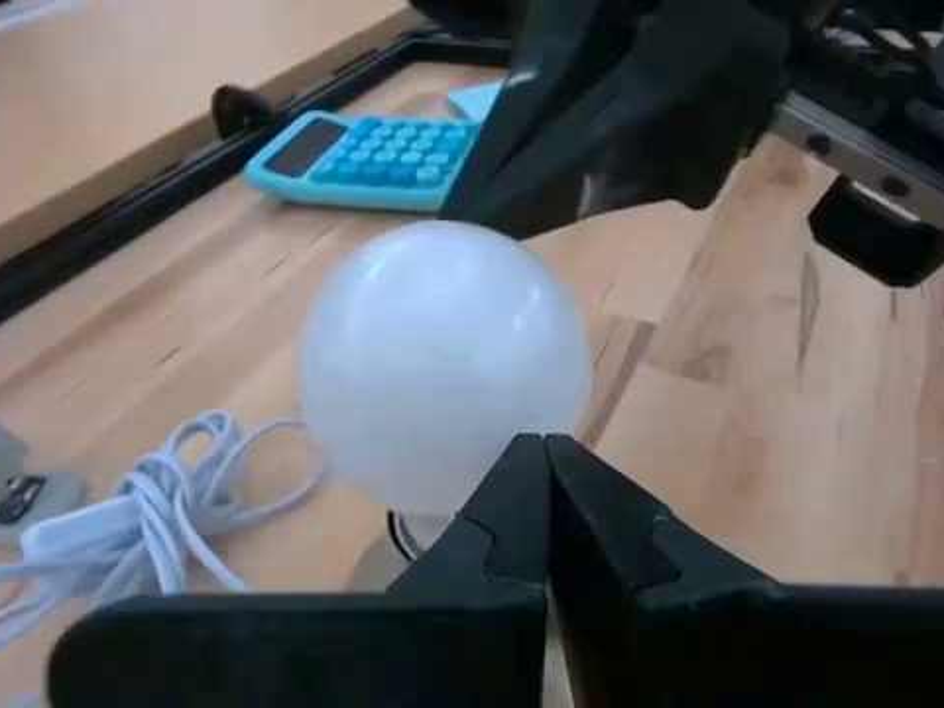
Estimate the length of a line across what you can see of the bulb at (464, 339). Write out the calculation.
Physical span ≈ 6.1 cm
Edge pixels: (316, 442), (555, 277)
Span in the image = √((555 - 316)² + (442 - 277)²) = 290 px
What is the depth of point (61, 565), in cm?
21.9
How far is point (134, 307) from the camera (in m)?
0.379
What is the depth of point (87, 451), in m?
0.294
